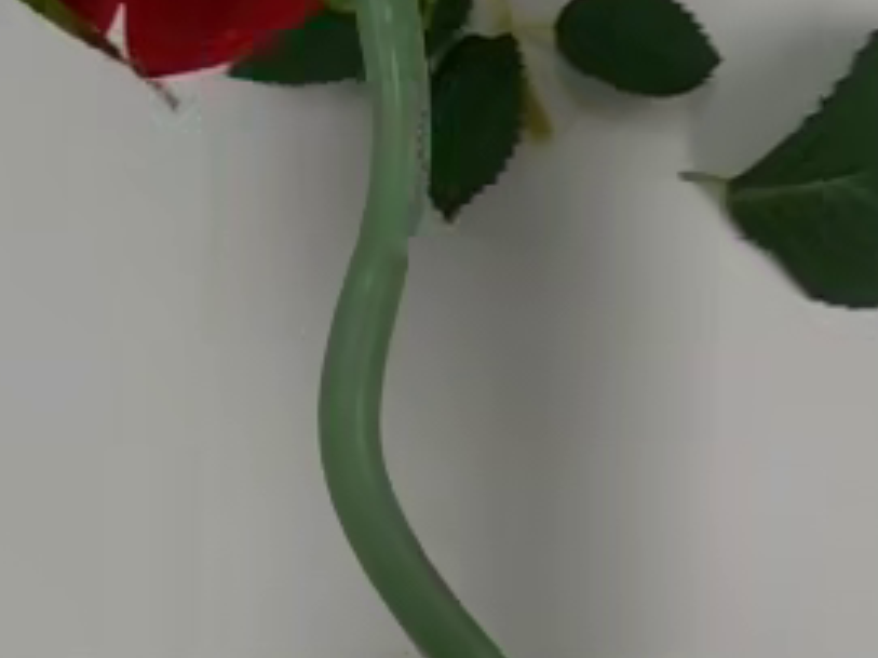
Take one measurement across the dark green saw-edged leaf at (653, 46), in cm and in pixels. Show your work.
Real span: about 4.0 cm
Edges: (567, 3), (707, 73)
Span in pixels = sqrt((707 - 567)^2 + (73 - 3)^2) = 157 px
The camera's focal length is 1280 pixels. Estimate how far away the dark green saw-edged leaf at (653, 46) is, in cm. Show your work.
Depth = focal length * real span / span in pixels = 1280 * 4.0 / 157 = 32.6 cm
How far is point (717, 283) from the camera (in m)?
0.34
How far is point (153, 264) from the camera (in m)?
0.27
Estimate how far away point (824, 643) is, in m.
0.35
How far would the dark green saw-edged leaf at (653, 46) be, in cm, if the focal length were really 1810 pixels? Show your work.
Depth = focal length * real span / span in pixels = 1810 * 4.0 / 157 = 46.1 cm
